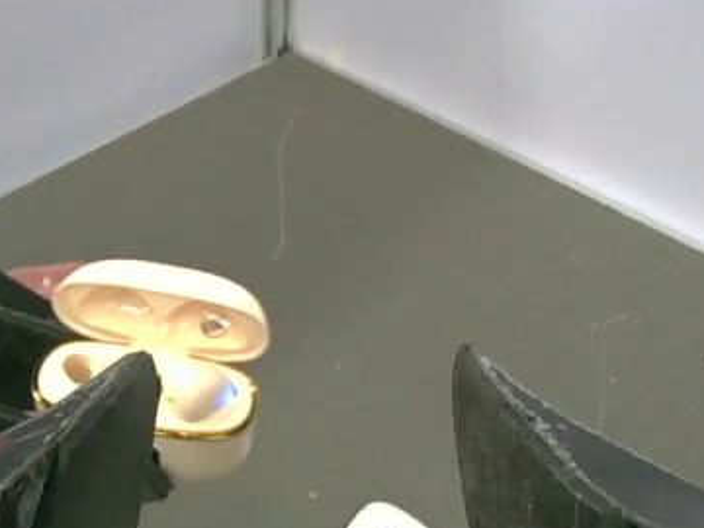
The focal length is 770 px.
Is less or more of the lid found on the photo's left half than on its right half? More
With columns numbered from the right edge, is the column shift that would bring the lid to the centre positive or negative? Negative
